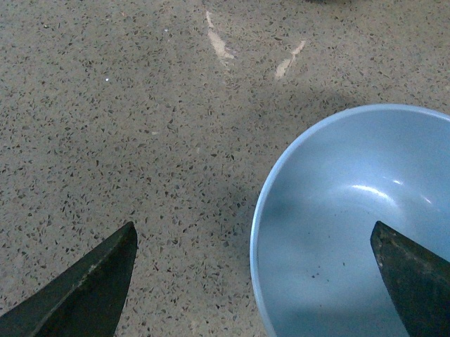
<question>How much does the wrist need to advance for the fingertips to be even with the blue bowl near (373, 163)?</question>
<answer>About 0.065 m along the axis.</answer>
<question>Is my end effector aligned on the blue bowl inside 0.04 m? Return a boolean.</question>
<answer>false</answer>
